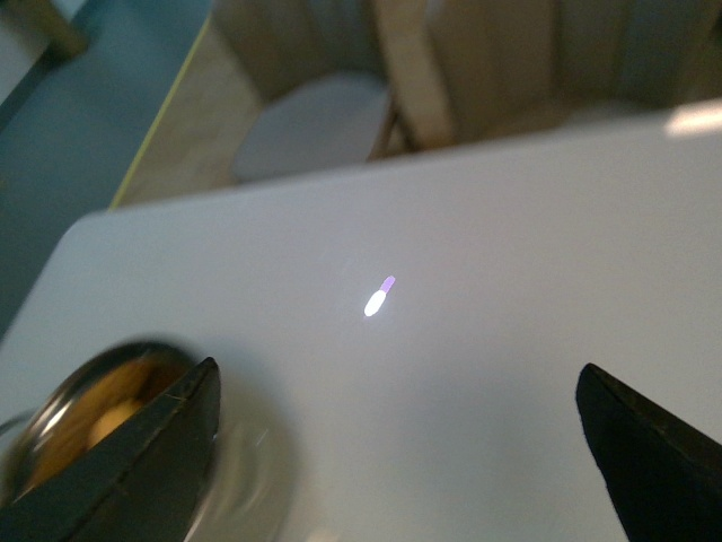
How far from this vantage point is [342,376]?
54.7 centimetres

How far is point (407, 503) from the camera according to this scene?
436 millimetres

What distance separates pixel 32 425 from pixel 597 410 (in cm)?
52.6

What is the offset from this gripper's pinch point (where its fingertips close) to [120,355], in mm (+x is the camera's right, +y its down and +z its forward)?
(-257, 59, 360)

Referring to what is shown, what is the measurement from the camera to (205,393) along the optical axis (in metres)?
0.091

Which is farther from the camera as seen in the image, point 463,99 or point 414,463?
point 463,99

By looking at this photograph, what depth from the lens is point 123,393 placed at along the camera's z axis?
44.2cm

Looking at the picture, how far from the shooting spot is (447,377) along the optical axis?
51.2cm

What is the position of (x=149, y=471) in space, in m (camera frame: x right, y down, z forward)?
(-0.034, 0.031, 0.071)

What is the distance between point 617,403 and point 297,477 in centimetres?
45.2

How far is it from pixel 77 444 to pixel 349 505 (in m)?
0.273

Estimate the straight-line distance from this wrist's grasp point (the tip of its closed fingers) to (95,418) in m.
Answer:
0.447

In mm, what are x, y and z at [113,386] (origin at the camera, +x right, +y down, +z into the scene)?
(-246, 110, 443)

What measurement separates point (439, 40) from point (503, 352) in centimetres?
62.5

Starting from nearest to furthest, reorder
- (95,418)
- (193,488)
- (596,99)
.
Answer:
(193,488), (95,418), (596,99)

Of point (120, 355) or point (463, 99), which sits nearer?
point (120, 355)

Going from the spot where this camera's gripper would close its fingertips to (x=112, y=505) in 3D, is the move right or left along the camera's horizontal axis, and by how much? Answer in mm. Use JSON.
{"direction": "left", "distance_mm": 43}

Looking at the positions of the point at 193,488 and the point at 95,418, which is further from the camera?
the point at 95,418

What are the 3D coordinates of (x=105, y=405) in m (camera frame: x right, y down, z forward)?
(-0.253, 0.128, 0.440)

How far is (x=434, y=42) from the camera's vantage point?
846mm

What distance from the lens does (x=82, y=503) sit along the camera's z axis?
6.1 centimetres

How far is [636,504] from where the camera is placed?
0.266ft

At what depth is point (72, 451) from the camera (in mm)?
432

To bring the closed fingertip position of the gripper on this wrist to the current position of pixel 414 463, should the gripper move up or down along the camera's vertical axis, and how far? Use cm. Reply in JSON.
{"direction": "down", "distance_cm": 16.9}

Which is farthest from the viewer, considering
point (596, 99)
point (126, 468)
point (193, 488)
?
point (596, 99)

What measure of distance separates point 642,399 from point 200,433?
0.086 m

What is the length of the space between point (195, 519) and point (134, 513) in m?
0.356
